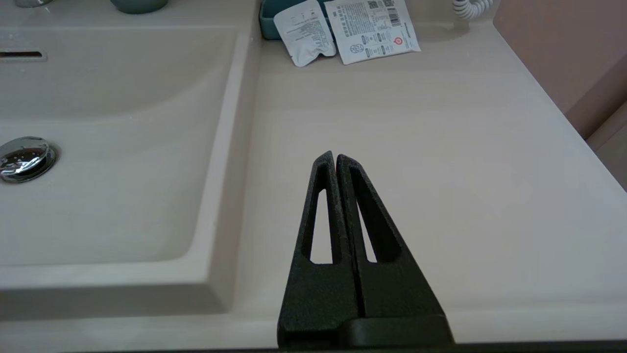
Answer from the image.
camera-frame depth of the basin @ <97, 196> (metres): 0.361
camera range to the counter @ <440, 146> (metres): 0.334
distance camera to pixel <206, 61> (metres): 0.404
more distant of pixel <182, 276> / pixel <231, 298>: pixel <231, 298>
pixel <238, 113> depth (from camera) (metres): 0.309
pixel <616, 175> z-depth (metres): 0.660
